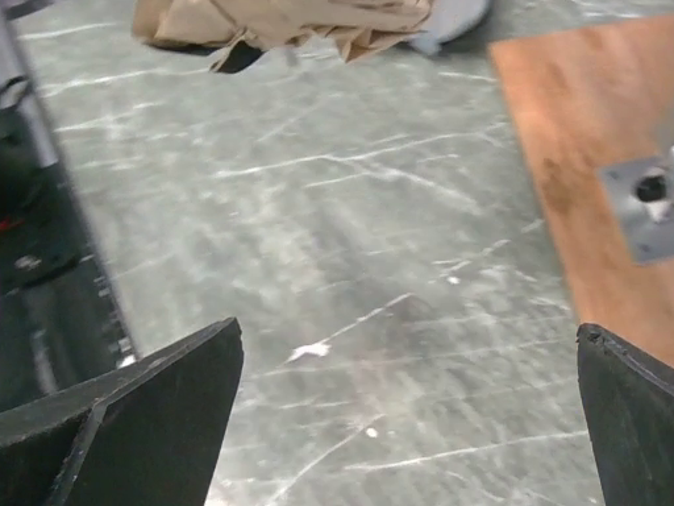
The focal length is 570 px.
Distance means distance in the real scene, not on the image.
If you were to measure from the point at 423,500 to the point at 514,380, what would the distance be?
0.114 m

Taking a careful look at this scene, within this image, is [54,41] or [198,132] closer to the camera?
[198,132]

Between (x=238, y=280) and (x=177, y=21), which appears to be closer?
(x=177, y=21)

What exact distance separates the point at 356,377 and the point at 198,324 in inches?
5.59

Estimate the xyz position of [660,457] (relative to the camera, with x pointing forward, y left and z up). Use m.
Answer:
(0.087, -0.054, -0.034)

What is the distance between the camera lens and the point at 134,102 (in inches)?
24.33

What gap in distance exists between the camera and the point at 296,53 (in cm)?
61.8

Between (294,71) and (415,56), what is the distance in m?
0.127

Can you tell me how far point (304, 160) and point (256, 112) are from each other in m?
0.078

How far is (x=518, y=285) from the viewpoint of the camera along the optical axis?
47.1 cm

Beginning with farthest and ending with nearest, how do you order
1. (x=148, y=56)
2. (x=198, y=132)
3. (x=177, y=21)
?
1. (x=148, y=56)
2. (x=198, y=132)
3. (x=177, y=21)

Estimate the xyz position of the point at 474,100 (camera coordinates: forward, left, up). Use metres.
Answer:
(0.561, -0.138, 0.152)

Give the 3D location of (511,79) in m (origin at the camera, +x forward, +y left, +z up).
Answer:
(0.552, -0.174, 0.173)

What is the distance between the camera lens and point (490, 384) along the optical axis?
17.29 inches

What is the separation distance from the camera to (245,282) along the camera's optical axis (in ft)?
1.675

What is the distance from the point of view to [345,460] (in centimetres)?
43.3

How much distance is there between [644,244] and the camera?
45.4 centimetres

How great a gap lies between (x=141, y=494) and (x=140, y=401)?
0.055 feet

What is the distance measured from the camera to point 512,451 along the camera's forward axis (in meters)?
0.415

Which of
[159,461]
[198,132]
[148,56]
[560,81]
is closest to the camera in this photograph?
[159,461]

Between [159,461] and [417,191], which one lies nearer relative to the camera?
[159,461]

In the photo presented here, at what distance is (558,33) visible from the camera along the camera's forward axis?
0.570m

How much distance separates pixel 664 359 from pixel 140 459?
16.80 inches
